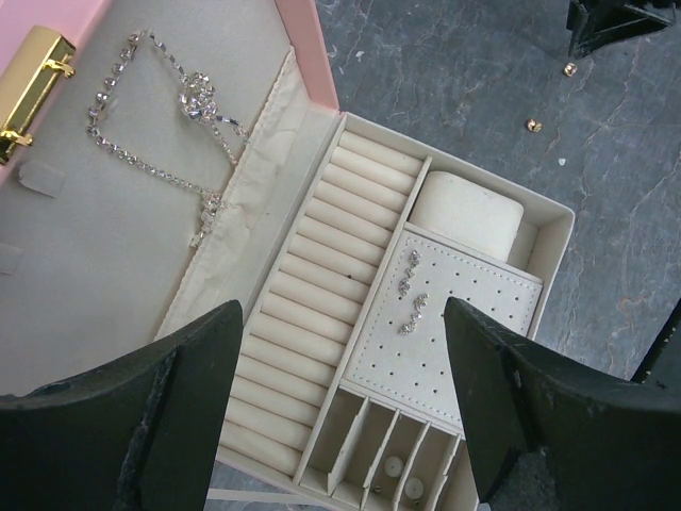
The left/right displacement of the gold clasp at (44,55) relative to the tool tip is six centimetres to the left.
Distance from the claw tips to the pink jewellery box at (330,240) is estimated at thirteen centimetres.
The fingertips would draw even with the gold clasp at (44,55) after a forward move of one centimetre.
